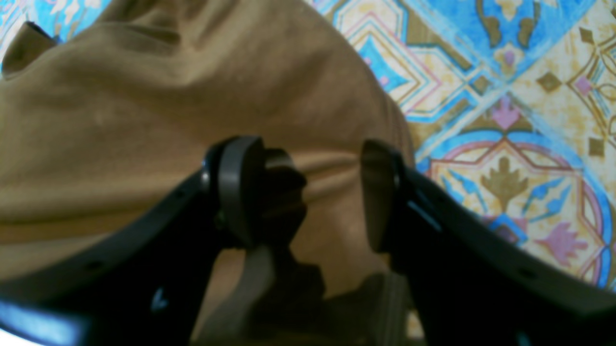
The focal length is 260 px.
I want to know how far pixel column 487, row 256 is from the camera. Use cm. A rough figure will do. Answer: 6 cm.
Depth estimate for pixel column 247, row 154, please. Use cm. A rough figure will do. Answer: 9 cm.
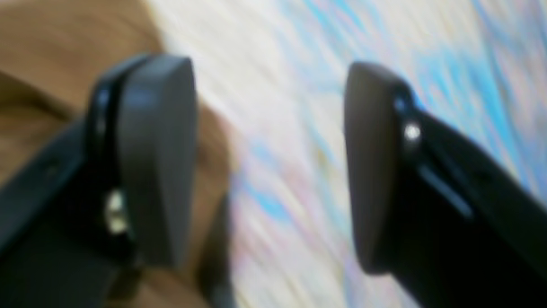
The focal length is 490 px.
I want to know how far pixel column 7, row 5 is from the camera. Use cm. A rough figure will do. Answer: 22 cm.
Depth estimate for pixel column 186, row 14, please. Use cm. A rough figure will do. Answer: 27 cm.
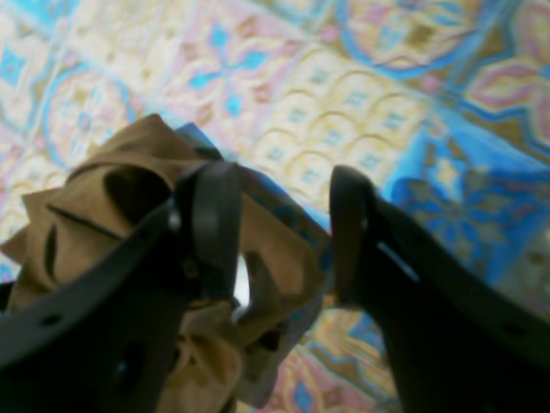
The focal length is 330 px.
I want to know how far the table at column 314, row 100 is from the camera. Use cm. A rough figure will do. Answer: 21 cm.
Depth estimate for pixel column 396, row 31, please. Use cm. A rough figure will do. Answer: 20 cm.
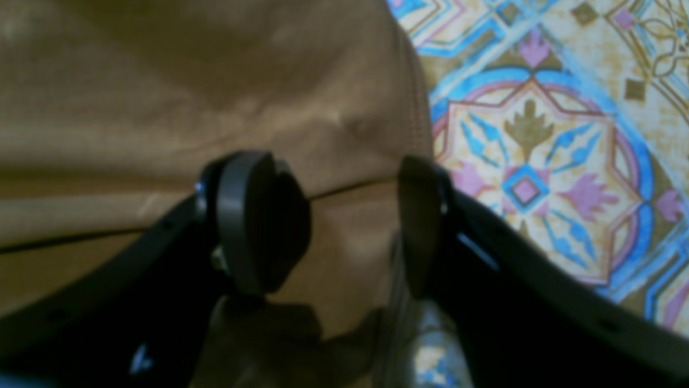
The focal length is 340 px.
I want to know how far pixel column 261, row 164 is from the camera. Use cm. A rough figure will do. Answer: 9 cm.
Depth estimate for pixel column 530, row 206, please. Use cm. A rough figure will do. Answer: 12 cm.
